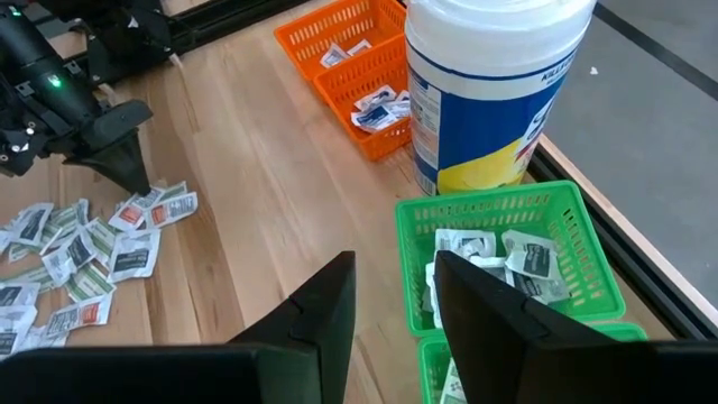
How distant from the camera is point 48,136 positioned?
333mm

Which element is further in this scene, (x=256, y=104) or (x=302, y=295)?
(x=256, y=104)

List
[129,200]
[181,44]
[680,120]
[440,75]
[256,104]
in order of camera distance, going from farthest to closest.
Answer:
[680,120] → [181,44] → [256,104] → [129,200] → [440,75]

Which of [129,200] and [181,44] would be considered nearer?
[129,200]

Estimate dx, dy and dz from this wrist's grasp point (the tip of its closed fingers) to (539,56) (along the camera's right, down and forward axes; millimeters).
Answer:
(83, -97, 86)

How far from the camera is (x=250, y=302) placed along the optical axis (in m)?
0.347

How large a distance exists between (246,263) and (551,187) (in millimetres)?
295

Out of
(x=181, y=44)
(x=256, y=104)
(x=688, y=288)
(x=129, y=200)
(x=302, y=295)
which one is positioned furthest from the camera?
(x=181, y=44)

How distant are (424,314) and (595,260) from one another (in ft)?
0.459

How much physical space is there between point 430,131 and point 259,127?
26.0cm

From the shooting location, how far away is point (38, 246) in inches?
15.96

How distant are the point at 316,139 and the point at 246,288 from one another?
0.616ft

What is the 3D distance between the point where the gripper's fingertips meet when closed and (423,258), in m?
0.240

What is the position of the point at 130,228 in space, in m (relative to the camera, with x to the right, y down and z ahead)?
(-0.264, 0.031, 0.404)

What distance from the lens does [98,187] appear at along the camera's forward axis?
1.449 feet

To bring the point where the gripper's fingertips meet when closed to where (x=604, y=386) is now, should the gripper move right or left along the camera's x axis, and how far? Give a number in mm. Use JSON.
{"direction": "right", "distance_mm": 17}

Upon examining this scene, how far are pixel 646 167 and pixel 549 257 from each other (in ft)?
4.224

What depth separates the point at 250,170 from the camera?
1.395ft

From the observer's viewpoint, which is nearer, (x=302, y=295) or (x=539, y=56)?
(x=302, y=295)

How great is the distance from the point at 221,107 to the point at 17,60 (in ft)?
0.665

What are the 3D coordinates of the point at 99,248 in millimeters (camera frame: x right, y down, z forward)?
(-293, 53, 394)

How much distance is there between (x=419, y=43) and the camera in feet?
0.717

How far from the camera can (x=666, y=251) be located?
3.705 ft

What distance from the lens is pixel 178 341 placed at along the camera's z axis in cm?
33.8

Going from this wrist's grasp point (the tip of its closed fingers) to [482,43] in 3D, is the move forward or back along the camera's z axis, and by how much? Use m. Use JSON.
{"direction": "forward", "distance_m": 0.082}

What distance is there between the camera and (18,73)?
1.039ft

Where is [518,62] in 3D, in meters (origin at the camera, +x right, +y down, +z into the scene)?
(0.083, -0.075, 0.197)
